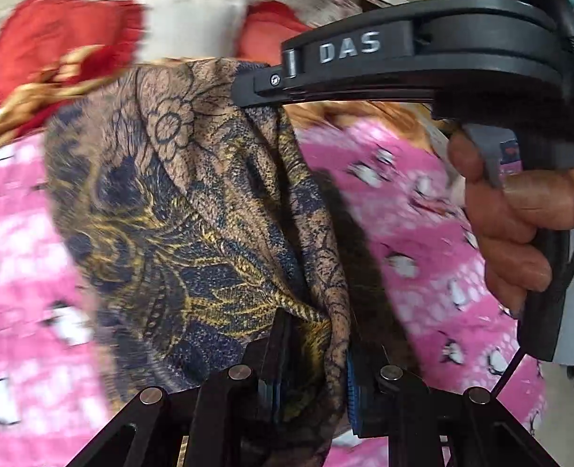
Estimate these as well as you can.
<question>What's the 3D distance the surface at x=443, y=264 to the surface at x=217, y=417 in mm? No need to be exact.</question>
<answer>415 millimetres</answer>
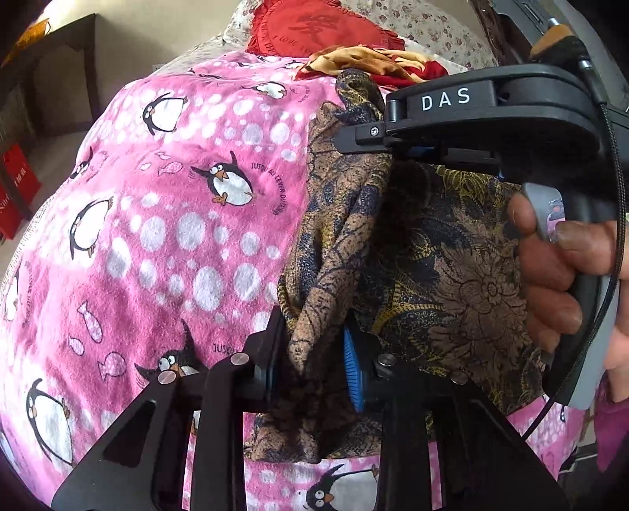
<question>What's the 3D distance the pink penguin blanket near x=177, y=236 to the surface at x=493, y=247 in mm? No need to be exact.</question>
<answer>271 millimetres</answer>
